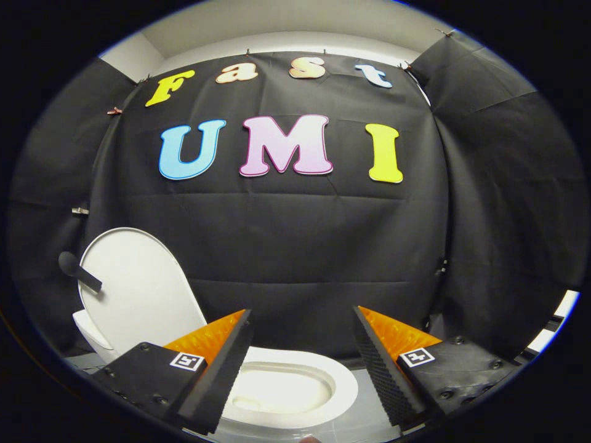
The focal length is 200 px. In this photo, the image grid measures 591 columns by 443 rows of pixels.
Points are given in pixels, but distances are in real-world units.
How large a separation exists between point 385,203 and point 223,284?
2.463ft

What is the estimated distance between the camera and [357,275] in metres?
0.750

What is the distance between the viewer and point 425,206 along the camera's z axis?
76.9cm

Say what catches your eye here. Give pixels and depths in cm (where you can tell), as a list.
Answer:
- toilet lid (141, 296)
- pale floor (353, 424)
- toilet bowl (343, 387)
- black cloth wall (304, 246): 75.2 cm
- dark rod-like handle (79, 272)

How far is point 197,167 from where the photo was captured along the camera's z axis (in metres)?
0.754

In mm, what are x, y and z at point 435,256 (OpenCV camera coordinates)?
(647, 178, 760)

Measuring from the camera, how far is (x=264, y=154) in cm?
76.7

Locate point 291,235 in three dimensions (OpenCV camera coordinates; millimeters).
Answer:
(-15, 62, 753)

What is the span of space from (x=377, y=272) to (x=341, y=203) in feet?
1.159

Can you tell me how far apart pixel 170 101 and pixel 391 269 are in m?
1.499

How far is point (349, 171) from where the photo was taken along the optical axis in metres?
0.769

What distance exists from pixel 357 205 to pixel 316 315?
1.753ft

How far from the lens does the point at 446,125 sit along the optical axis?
0.710m

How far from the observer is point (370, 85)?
79.8cm

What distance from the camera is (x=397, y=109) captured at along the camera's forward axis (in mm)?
792

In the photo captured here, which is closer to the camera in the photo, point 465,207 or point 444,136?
point 465,207
